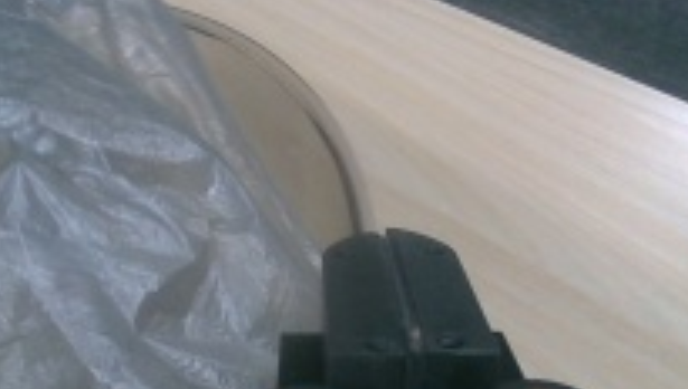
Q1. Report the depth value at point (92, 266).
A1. 157 millimeters.

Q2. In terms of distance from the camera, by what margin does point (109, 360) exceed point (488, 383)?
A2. 62 millimeters.

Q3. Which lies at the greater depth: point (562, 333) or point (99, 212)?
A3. Point (562, 333).

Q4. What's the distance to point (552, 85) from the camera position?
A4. 369 millimeters.

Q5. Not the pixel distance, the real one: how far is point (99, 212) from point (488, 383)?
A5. 112 millimeters.

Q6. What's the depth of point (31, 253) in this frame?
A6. 158 millimeters.

